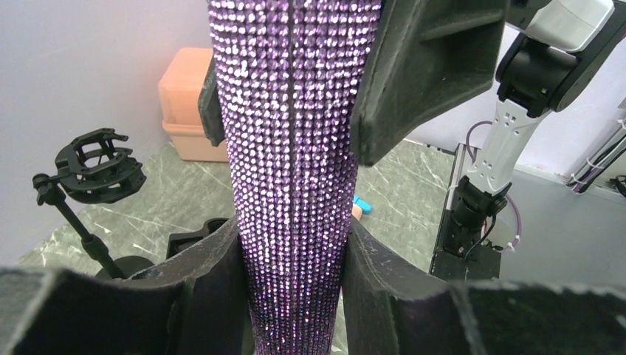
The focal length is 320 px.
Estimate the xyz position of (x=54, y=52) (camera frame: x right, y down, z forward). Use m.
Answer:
(-0.442, -0.218, 0.541)

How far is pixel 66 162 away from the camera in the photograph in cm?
38.2

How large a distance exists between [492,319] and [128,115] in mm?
819

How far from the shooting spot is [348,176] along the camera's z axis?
0.295 ft

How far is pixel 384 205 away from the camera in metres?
0.73

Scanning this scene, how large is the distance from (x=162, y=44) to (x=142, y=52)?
0.06 metres

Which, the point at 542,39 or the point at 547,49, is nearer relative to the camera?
the point at 542,39

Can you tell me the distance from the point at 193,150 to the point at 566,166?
0.95m

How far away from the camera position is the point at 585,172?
77.6cm

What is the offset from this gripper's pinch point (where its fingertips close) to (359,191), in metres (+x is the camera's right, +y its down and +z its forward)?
(0.118, 0.012, 0.610)

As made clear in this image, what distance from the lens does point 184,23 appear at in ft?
2.52

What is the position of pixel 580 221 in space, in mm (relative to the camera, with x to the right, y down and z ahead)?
(622, 97, 730)

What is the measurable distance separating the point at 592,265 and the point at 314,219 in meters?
0.82

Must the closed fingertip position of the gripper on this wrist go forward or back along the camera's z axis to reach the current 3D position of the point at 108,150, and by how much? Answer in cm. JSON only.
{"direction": "forward", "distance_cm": 26.7}

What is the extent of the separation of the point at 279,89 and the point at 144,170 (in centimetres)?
80.1

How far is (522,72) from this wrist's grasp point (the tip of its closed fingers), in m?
0.42

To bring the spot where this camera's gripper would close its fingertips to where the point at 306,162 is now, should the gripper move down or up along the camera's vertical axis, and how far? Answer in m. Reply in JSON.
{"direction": "up", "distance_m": 0.022}

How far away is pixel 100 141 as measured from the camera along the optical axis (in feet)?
1.35

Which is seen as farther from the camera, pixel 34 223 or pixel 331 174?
pixel 34 223

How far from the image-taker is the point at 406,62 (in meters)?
0.07

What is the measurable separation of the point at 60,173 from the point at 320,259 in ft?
1.40

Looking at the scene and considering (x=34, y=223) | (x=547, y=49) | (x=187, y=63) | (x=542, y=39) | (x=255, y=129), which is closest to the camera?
(x=255, y=129)

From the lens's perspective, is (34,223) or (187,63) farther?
(187,63)

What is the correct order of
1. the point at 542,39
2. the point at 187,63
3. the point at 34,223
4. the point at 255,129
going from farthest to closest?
the point at 187,63 > the point at 34,223 > the point at 542,39 > the point at 255,129

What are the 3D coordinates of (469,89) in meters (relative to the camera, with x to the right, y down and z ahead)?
(0.054, -0.031, 0.108)

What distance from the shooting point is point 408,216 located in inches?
28.12

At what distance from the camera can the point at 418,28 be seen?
7.4 centimetres
